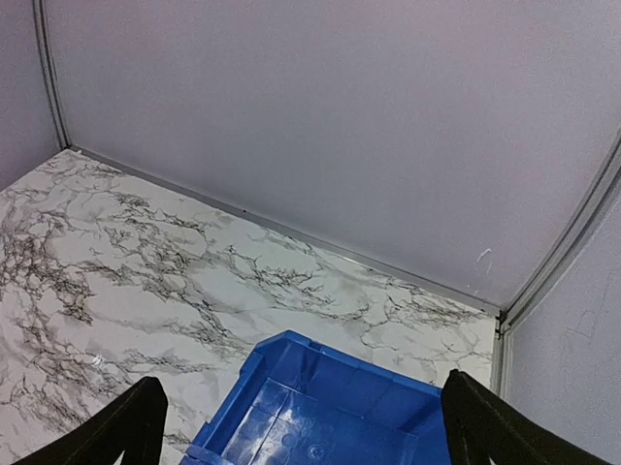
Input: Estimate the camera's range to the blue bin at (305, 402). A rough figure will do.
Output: About 365 millimetres.
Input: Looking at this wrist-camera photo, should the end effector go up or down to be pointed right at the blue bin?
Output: Down.
